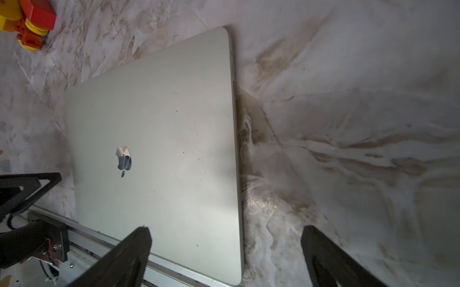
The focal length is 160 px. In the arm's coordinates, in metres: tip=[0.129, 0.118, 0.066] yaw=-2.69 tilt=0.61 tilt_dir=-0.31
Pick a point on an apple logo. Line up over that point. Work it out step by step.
Apple logo: pixel (123, 154)
Where the gripper would land: (255, 199)
Offset right in the image ≈ -0.179 m
Offset up in the image ≈ 0.028 m
Image right, in the arm's axes = (cos(yaw), sin(yaw)) = (cos(-2.69), sin(-2.69)) = (-0.900, -0.436)
Image up, in the arm's axes = (-sin(yaw), cos(yaw)) = (0.436, -0.900)
Move = offset right × image right + offset up × image up = -0.179 × (-0.900, -0.436) + 0.028 × (0.436, -0.900) = (0.173, 0.053) m
Target = tip + move = (0.129, 0.118) + (0.173, 0.053) = (0.302, 0.171) m
Distance to move = √(0.173² + 0.053²) = 0.181 m
Lined up to begin with (within 0.02 m)? 0.181 ≥ 0.02, so no
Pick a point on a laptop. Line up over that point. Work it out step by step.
Laptop: pixel (151, 124)
Where the gripper would land: (255, 199)
Offset right in the image ≈ -0.124 m
Offset up in the image ≈ 0.065 m
Image right, in the arm's axes = (cos(yaw), sin(yaw)) = (cos(-2.69), sin(-2.69)) = (-0.900, -0.436)
Image up, in the arm's axes = (-sin(yaw), cos(yaw)) = (0.436, -0.900)
Move = offset right × image right + offset up × image up = -0.124 × (-0.900, -0.436) + 0.065 × (0.436, -0.900) = (0.140, -0.004) m
Target = tip + move = (0.129, 0.118) + (0.140, -0.004) = (0.269, 0.114) m
Distance to move = √(0.140² + (-0.004)²) = 0.140 m
Lined up to begin with (within 0.02 m)? 0.140 ≥ 0.02, so no
